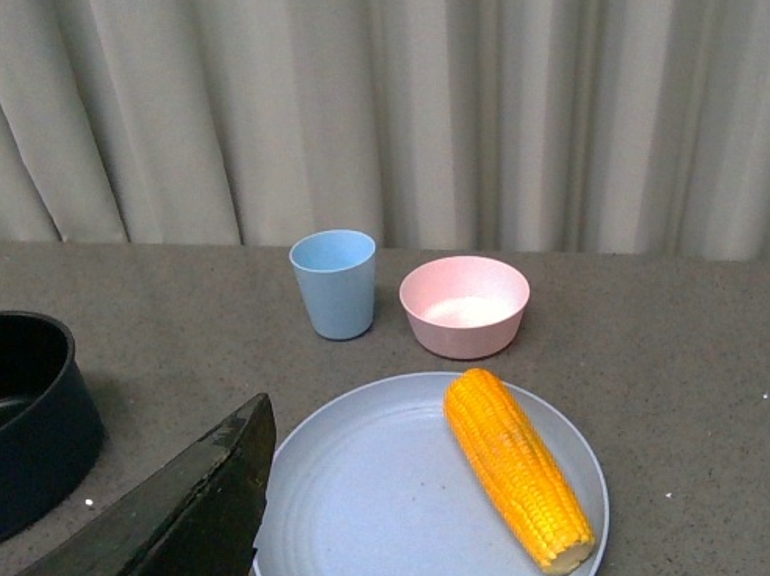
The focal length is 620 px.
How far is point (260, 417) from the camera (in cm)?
9.4
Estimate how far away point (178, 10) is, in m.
0.619
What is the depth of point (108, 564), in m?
0.064
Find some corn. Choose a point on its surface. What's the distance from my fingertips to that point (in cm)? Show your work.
Where the fingertips would meet: pixel (515, 409), depth ≈ 10.0 cm
Corn: pixel (522, 469), depth ≈ 38.5 cm
Forward = object depth - fingertip depth = 38.5 - 10.0 = 28.5 cm
Right of the fingertips ≈ 2.7 cm
Down from the fingertips ≈ 10.1 cm
Total distance = sqrt(forward^2 + right^2 + down^2) = sqrt(28.5^2 + 2.7^2 + 10.1^2) = 30.4 cm
